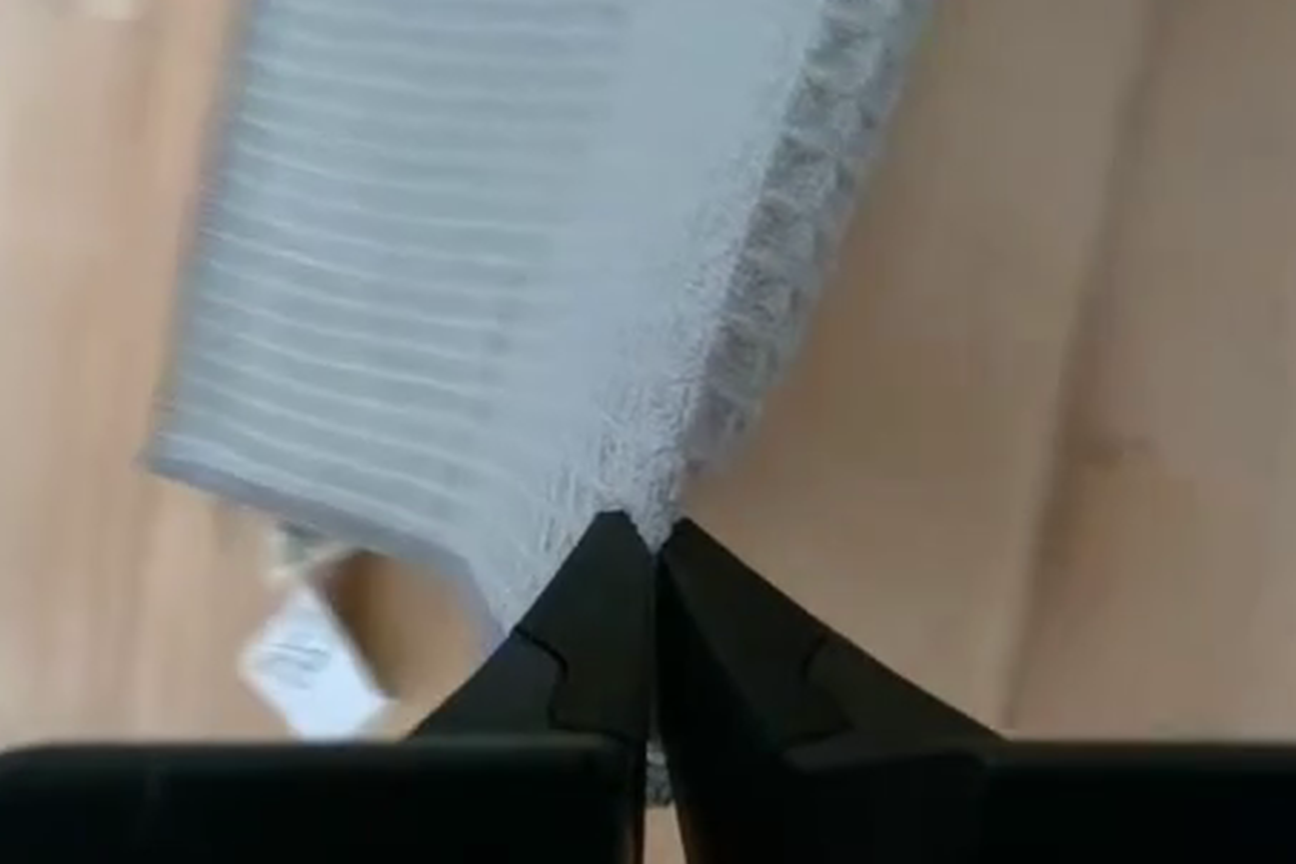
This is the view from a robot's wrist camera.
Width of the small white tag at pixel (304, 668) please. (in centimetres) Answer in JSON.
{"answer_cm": 3.6}
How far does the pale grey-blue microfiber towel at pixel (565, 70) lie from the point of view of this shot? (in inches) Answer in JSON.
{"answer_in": 8.0}
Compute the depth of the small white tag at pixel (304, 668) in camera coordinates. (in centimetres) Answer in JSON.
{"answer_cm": 22.7}
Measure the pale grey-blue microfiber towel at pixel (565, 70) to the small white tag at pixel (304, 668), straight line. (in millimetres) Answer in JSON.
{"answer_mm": 154}
